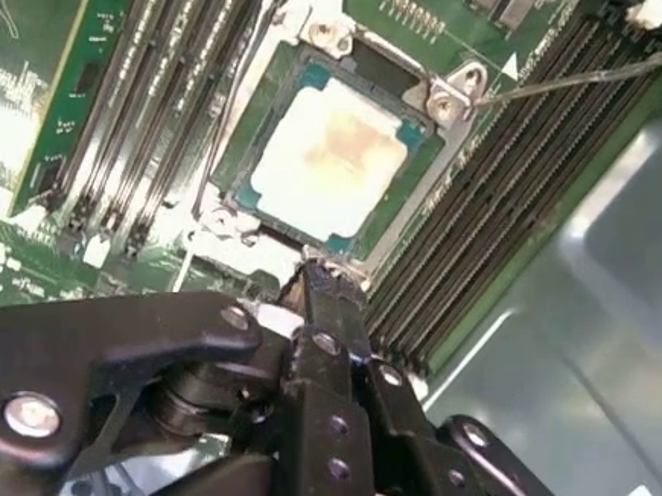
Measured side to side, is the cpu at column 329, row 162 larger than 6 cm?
no
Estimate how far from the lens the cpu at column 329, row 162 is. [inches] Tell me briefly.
From the lens, the cpu at column 329, row 162 is about 8.0 in away.
